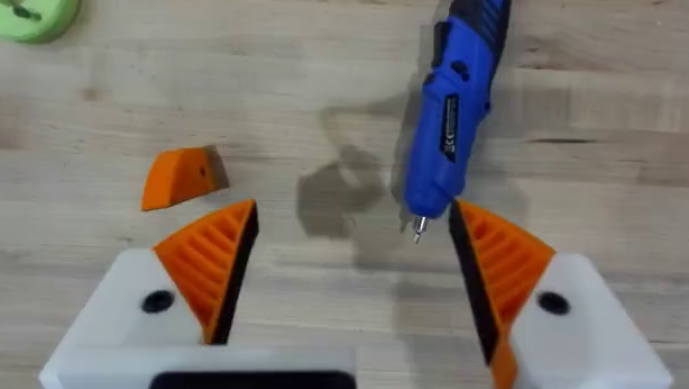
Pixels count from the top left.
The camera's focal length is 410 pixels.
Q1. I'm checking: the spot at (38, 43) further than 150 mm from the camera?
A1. Yes

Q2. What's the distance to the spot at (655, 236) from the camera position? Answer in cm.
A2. 35.8 cm

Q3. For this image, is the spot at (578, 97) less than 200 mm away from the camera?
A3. No

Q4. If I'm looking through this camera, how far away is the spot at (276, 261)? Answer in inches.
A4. 14.7 in

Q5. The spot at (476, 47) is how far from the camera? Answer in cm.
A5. 30.2 cm

